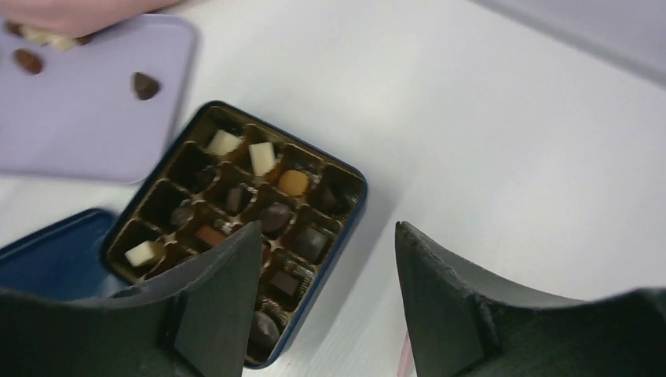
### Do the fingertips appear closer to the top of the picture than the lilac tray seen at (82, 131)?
no

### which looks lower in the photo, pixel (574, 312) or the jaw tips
pixel (574, 312)

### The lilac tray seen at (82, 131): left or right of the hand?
left

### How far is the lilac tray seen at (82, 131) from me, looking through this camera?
39.0 centimeters

